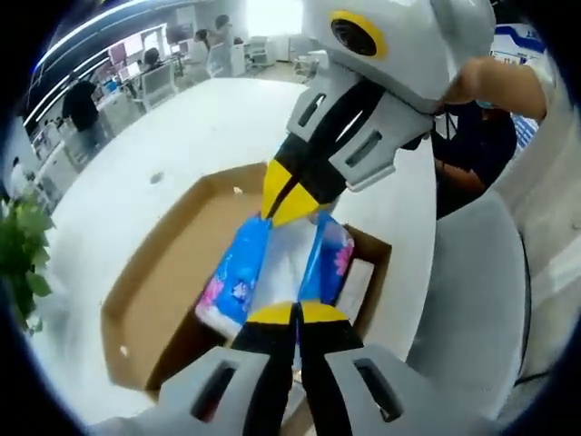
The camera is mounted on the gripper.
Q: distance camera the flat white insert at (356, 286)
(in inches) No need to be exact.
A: Around 8 inches.
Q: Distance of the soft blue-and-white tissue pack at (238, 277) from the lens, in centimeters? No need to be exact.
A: I'd estimate 13 centimeters.
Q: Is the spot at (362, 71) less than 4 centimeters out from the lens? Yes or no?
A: no
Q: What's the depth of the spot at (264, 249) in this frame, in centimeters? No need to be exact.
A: The depth is 14 centimeters.
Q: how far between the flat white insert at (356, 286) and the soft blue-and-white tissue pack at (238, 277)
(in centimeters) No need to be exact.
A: Roughly 13 centimeters in a straight line.
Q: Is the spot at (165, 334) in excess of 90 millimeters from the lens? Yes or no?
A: yes
